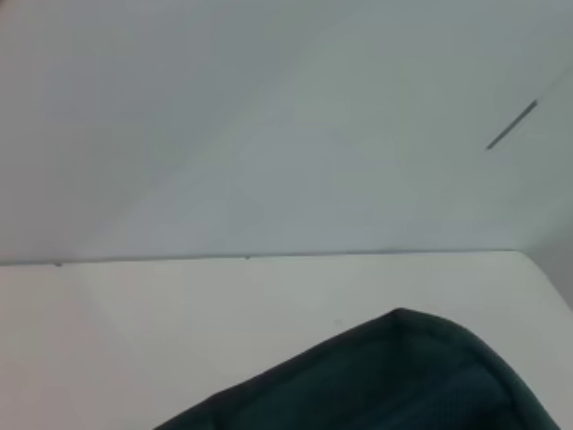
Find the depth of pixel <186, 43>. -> Close to 394 millimetres.
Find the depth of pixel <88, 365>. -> Close to 452 millimetres.
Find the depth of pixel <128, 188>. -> Close to 458 millimetres.
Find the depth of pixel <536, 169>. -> Close to 718 millimetres.
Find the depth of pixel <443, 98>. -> Close to 549 millimetres.
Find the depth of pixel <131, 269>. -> Close to 511 millimetres.
